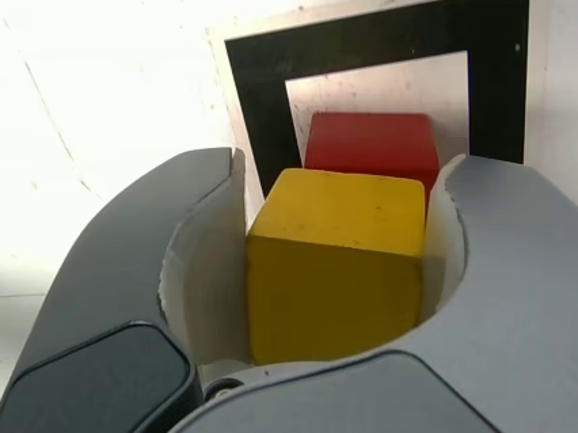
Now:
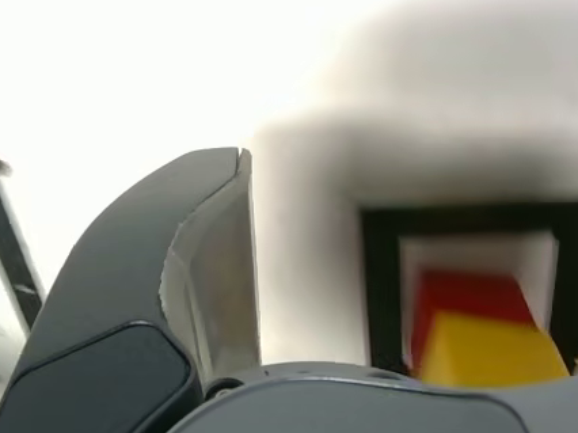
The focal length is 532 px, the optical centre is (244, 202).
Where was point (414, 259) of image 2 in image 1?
[305, 102]
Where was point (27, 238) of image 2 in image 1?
out of view
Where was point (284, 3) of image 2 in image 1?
out of view
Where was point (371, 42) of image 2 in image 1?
out of view
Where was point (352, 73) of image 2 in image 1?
out of view
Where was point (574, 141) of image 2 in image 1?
out of view
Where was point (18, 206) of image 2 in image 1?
out of view
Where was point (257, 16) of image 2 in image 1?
out of view
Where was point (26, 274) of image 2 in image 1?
out of view
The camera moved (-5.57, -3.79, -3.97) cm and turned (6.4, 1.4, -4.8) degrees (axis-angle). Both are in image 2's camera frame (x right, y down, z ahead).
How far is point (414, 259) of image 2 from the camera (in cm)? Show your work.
Same point in image 1: (305, 102)
Lens distortion: small
With the camera's turn undone = (305, 102) rotated by (-6.4, -1.4, 4.8) degrees = (297, 167)
Shift in x = 297 - 414 = -117 px
Pixels from centre = 297 - 244 = 53 px
Depth = (focal length · move right - pixels from centre · move ahead) / shift = (532 · (-5.57) - 53 · (-3.97)) / (-117) = (-2963.24 - (-210.41)) / (-117) = -2752.83 / (-117) = 23.5 cm
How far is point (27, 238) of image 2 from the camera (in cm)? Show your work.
Same point in image 1: out of view, so can't triangulate
Estimated depth ≈ 27.1 cm
